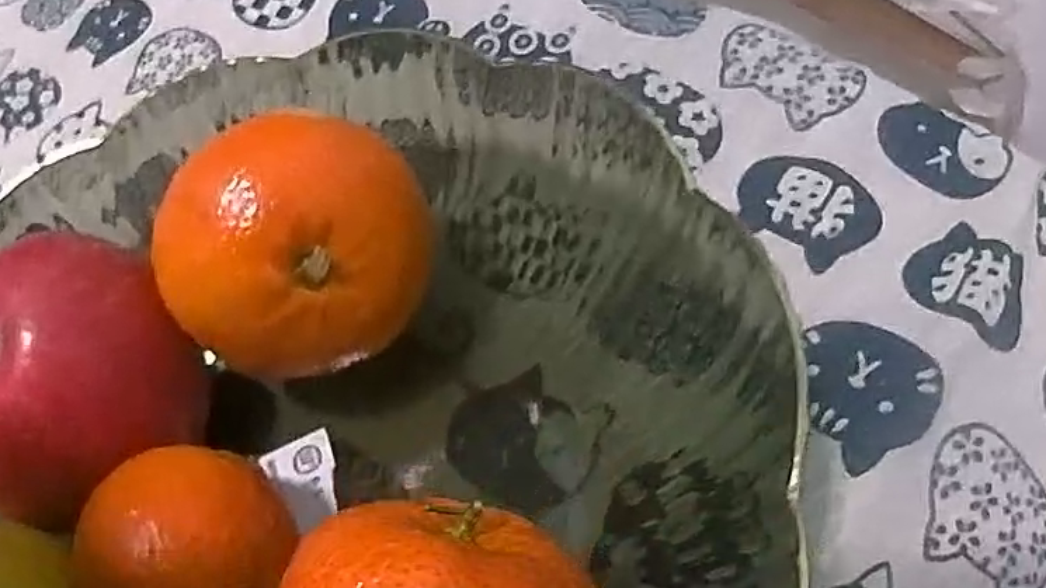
Suppose a robot drags the mandarin located at (184, 526) a little to the left. Relative to the image, is that toward the centre or away from the centre?
away from the centre
Which is nearer to bumping into the bottom border of the picture: the mandarin located at (184, 526) or the orange located at (294, 242)?
the mandarin
If the orange located at (294, 242) were knocked straight sideways toward the farther of the photo's left and right edges, which edge would it head for, left or right?
right
